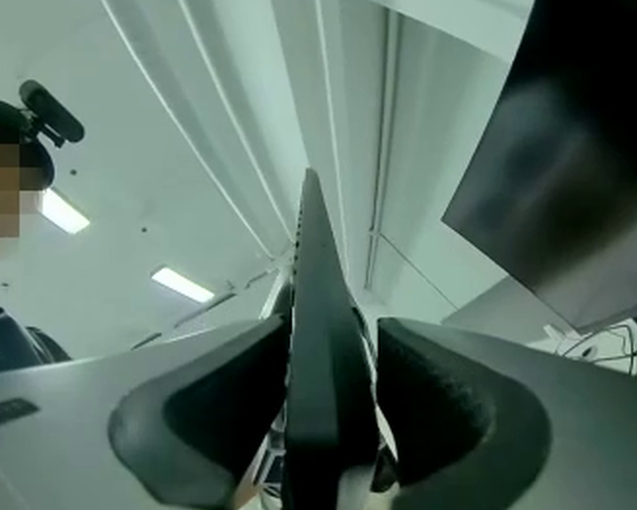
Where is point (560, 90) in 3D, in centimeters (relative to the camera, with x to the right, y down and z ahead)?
(26.8, -16.2, 23.0)

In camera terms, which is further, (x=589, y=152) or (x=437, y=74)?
(x=437, y=74)

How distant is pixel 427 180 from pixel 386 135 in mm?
290

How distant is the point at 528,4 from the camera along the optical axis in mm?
324

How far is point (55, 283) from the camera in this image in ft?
8.36

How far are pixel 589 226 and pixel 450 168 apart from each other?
86.3cm

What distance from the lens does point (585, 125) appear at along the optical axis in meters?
0.23

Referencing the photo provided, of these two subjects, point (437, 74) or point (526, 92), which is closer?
point (526, 92)

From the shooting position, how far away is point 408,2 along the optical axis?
51.2 cm

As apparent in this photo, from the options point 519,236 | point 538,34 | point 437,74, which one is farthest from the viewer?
point 437,74

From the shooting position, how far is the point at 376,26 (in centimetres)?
79.3

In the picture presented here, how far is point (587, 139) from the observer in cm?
24.3

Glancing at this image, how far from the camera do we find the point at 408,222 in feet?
5.75

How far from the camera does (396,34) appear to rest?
31.55 inches

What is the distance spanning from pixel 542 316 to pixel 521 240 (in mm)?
556

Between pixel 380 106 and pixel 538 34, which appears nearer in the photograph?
pixel 538 34

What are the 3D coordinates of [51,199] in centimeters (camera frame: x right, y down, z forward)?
(-182.8, -26.8, 159.5)

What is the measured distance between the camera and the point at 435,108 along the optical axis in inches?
37.07

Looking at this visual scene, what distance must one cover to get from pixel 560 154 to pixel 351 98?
92.2 centimetres

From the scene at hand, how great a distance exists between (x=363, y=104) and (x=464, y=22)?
0.67m

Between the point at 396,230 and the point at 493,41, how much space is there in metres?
1.55

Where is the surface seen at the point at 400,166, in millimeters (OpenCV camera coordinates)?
(421, -439, 1412)

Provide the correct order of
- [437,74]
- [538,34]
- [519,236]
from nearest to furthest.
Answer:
[538,34] < [519,236] < [437,74]
